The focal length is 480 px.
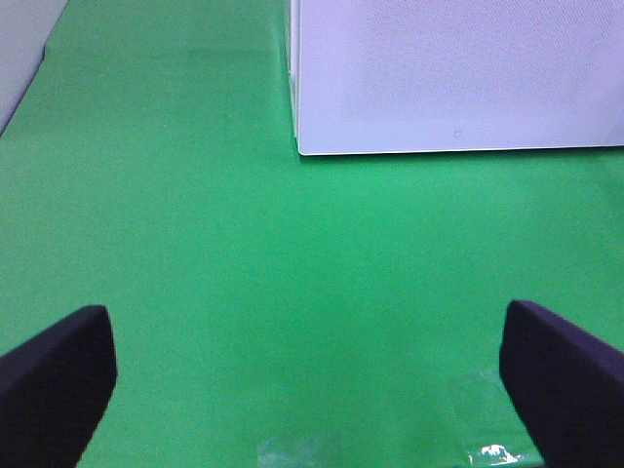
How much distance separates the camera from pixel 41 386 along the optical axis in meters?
0.090

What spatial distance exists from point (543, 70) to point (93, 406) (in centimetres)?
49.9

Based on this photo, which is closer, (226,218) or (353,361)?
(353,361)

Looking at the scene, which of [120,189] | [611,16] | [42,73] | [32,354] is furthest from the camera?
[42,73]

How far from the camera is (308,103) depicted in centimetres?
47.8

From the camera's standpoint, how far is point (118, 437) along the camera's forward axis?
1.139 feet

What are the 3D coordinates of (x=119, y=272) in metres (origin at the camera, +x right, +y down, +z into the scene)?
(-0.174, 0.054, 0.442)

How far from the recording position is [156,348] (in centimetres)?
39.3

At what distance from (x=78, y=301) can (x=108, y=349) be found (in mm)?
342

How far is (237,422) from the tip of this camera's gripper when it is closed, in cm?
27.0

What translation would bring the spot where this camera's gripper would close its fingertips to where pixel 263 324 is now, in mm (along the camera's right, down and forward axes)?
(-40, 63, 289)

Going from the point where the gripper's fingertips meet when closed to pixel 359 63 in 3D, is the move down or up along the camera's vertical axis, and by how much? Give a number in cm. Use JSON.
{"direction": "up", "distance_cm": 17.2}

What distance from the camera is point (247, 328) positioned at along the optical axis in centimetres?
40.8

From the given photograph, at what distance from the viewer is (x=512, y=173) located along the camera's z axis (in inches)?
21.39

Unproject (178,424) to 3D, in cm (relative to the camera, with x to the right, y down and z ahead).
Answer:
(-9.6, 15.4, 35.4)

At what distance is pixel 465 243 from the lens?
18.68 inches

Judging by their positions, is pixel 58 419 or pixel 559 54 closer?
pixel 58 419

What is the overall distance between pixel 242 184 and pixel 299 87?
0.124 metres

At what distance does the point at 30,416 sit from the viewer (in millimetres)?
87

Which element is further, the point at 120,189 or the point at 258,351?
the point at 120,189

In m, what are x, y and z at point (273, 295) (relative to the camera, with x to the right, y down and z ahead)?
(-0.033, 0.074, 0.429)

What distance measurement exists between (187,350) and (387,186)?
26.7cm

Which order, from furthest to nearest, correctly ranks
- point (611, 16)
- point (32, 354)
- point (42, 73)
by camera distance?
point (42, 73)
point (611, 16)
point (32, 354)

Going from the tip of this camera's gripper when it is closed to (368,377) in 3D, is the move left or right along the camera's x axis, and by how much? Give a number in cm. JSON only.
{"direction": "right", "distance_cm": 4.6}

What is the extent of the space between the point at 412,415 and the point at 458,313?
4.02 inches

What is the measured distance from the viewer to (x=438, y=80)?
1.565 ft

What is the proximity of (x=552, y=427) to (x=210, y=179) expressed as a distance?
461 millimetres
